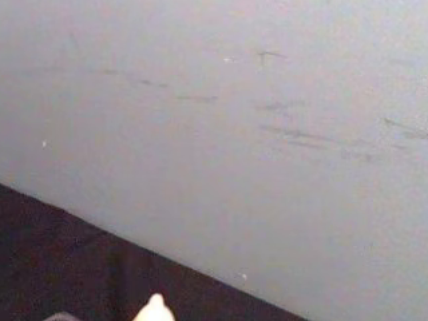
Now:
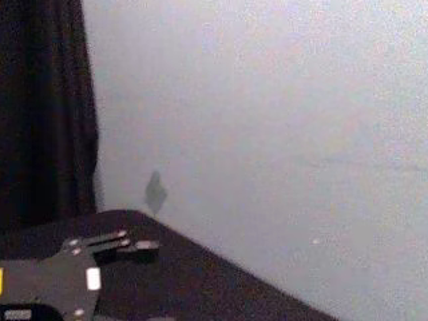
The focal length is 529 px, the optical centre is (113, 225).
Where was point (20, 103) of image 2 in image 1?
out of view
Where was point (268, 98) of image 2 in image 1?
out of view
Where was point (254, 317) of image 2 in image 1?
out of view
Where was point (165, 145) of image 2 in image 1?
out of view
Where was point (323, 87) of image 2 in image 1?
[40, 2]
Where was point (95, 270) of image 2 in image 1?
out of view
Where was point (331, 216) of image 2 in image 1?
[54, 119]
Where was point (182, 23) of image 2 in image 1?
out of view
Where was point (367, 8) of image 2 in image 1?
out of view
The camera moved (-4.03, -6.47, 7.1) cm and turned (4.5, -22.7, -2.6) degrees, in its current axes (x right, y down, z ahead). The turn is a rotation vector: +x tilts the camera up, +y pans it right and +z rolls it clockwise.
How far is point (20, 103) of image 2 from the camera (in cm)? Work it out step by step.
In image 1: out of view, so can't triangulate
Depth by eye ≈ 98.6 cm
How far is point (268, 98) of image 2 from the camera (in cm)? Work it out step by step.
In image 1: out of view, so can't triangulate
Depth by eye ≈ 57.9 cm
